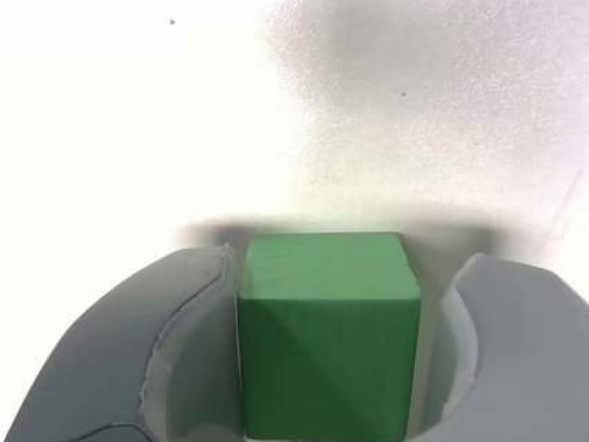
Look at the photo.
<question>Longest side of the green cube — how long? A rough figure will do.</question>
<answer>Estimated 5 cm.</answer>
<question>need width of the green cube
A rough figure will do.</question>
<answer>Close to 4 cm.</answer>
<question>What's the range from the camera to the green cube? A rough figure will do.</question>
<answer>Its depth is about 11 cm.</answer>
